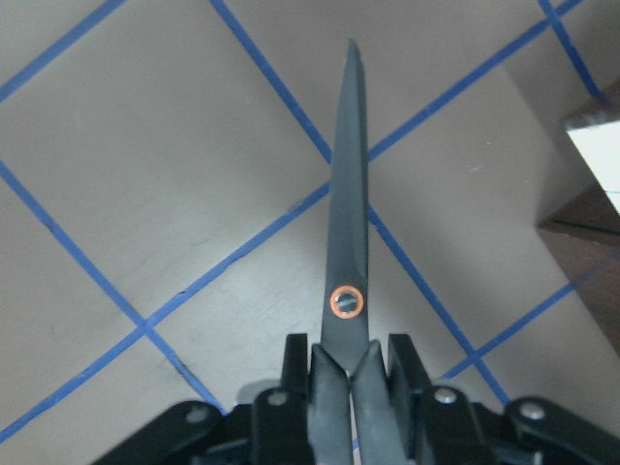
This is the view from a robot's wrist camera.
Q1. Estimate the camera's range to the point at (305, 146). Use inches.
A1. 16.3

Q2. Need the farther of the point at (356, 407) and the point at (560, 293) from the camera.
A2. point at (560, 293)

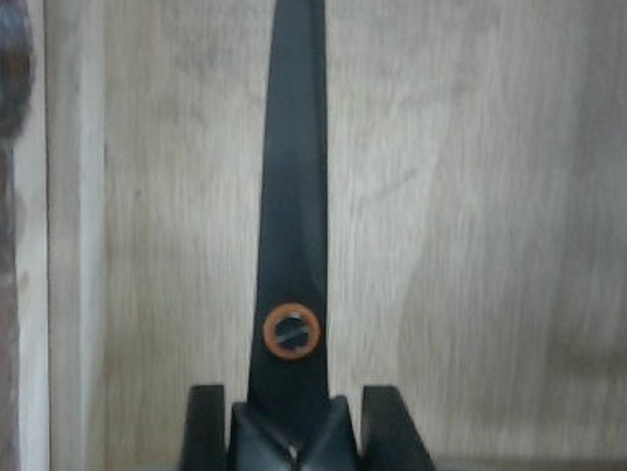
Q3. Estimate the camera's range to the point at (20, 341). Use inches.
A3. 7.5

